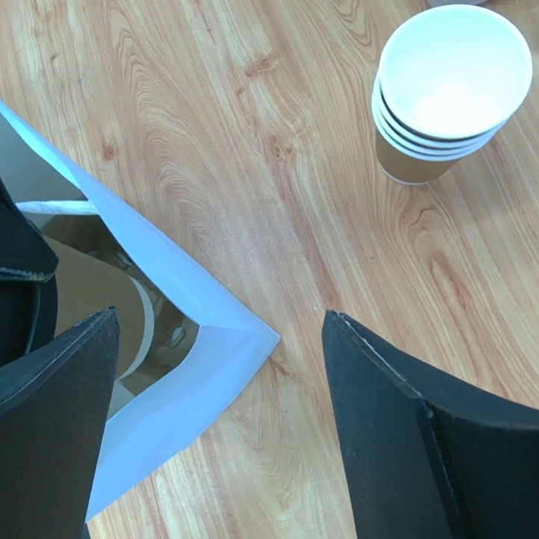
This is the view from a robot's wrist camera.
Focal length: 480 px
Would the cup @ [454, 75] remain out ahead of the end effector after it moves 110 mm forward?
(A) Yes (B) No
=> (A)
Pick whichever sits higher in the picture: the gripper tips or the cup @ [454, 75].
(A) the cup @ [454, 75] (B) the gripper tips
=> (A)
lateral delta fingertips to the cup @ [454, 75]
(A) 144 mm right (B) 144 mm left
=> (A)
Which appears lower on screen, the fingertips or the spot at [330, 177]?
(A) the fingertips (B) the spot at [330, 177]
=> (A)
